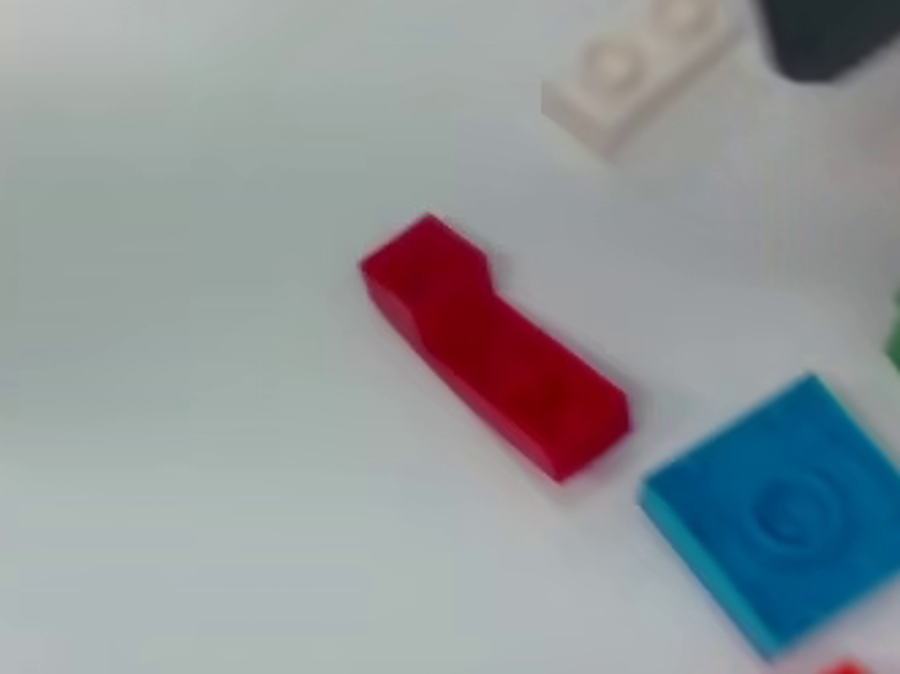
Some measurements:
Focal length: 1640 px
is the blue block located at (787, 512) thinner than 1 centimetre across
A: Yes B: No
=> B: No
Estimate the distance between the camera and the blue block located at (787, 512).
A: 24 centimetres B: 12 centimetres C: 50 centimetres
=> A: 24 centimetres
